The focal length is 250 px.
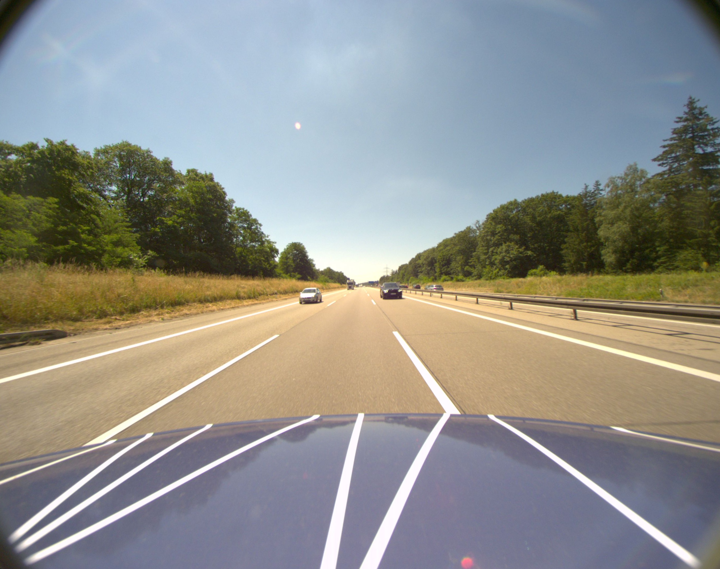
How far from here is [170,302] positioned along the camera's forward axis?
16.4m

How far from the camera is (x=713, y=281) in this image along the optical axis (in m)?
21.0

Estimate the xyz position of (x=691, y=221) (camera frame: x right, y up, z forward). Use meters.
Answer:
(49.49, 9.89, 37.95)

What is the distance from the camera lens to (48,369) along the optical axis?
571 centimetres

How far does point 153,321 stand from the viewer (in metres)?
12.8

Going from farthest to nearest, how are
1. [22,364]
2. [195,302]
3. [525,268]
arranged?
[525,268] > [195,302] > [22,364]

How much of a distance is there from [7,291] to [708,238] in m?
68.0

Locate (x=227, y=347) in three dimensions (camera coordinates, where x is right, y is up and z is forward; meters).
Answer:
(-3.88, -1.73, 7.33)

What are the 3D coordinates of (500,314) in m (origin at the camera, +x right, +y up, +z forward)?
(6.68, -1.29, 12.12)

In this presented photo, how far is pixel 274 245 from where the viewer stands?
2701 inches

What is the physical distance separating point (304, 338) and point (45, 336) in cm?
865

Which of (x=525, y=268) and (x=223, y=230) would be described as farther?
(x=525, y=268)

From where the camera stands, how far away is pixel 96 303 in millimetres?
12125

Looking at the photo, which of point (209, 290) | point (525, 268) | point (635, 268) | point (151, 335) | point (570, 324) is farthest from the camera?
point (525, 268)

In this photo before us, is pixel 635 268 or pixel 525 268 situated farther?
pixel 525 268

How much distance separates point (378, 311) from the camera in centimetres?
1487

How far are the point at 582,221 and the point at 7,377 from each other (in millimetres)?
69461

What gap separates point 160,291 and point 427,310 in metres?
16.9

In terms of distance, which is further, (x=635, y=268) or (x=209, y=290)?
(x=635, y=268)

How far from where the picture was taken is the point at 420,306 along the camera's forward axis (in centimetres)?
1721

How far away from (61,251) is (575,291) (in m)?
52.4

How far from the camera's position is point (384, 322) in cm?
1076

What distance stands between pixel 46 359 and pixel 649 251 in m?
65.9
